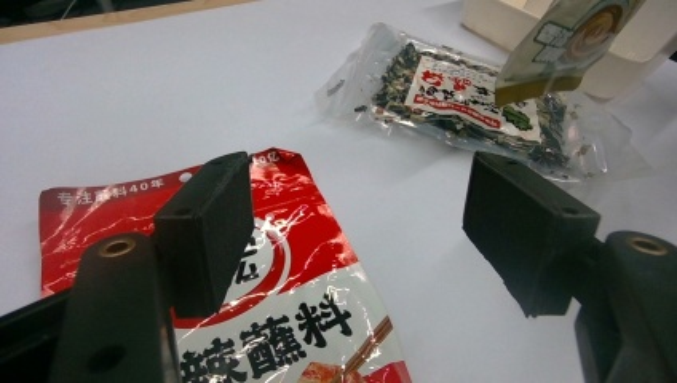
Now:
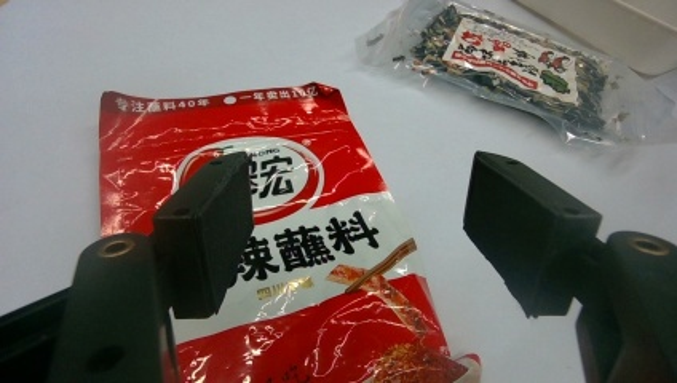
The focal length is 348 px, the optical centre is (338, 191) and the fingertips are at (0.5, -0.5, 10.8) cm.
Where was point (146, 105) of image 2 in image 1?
[94, 194]
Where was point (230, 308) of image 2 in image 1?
out of view
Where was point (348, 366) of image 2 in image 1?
out of view
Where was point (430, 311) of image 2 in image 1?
out of view
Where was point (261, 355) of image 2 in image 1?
out of view
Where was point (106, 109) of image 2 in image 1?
[46, 209]
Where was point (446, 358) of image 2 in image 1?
out of view
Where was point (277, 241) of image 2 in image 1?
[243, 341]
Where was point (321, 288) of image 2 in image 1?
out of view
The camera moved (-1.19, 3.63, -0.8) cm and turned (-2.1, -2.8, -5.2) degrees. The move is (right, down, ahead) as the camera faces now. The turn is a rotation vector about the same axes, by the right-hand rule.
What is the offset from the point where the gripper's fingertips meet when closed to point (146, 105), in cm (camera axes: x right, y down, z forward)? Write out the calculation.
In image 1: (94, 194)
Lens distortion: small
With the camera's turn undone = (94, 194) rotated by (2.1, 2.8, 5.2) degrees = (119, 161)
Parallax in y = 161 - 105 = 56 px
Pixels from centre = 161 - 191 = -30 px
Depth = (focal length * move down - pixels from centre * move ahead) / parallax = (348 * 3.63 - (-30) * (-0.8)) / 56 = (1263.24 - 24) / 56 = 1239.24 / 56 = 22.1 cm
Right of the camera: about -12.3 cm
Down from the camera: about -5.6 cm
Offset = (right, down, depth) - fingertips = (-12.3, -5.6, 22.1) - (0.5, -0.5, 10.8) = (-12.8, -5.1, 11.3) cm
If I closed now, would that point be between the fingertips? no
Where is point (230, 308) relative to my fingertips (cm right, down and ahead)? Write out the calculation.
In image 1: out of view, so can't triangulate
Depth: about 15.0 cm
Right of the camera = (x - centre x) * depth / focal length = (230 - 338) * 15.0 / 348 = -4.7 cm
Down from the camera = (y - centre y) * depth / focal length = (308 - 191) * 15.0 / 348 = 5.0 cm
Offset = (right, down, depth) - fingertips = (-4.7, 5.0, 15.0) - (0.5, -0.5, 10.8) = (-5.2, 5.5, 4.2) cm
If I closed now, would that point be between the fingertips? no
